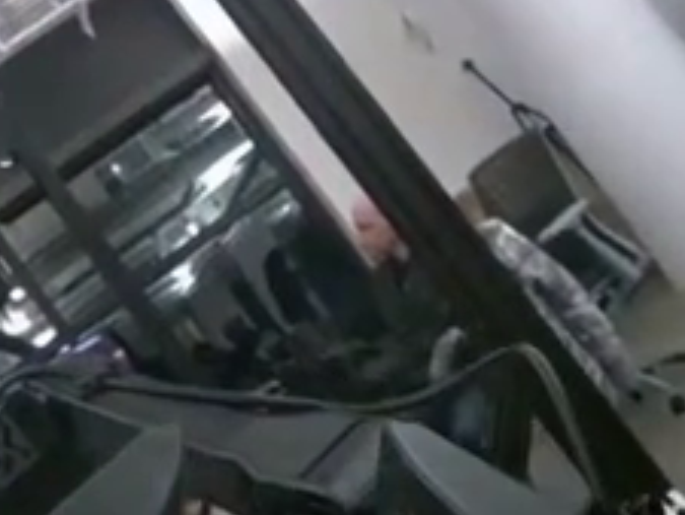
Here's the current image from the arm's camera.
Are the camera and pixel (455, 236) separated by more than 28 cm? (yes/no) yes
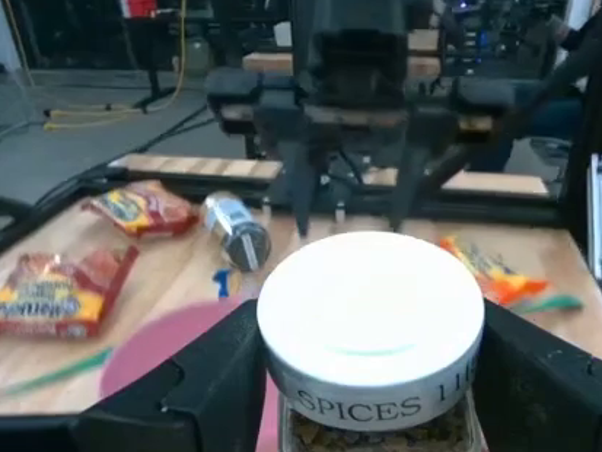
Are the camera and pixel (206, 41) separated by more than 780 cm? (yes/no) no
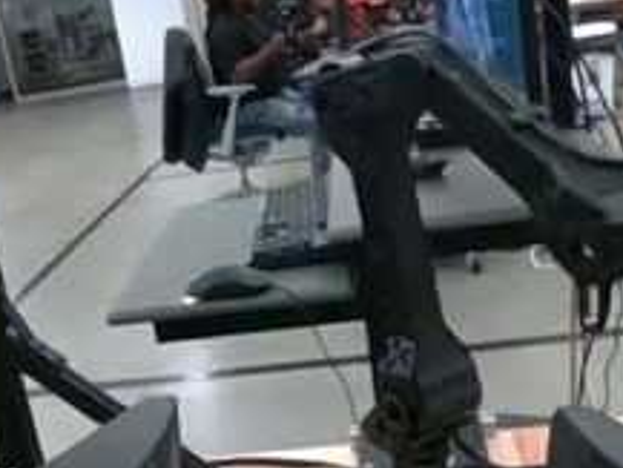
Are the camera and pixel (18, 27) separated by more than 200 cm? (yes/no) yes
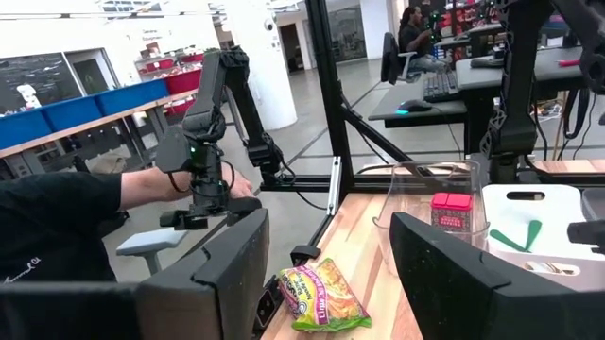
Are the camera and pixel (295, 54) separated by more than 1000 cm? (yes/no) no
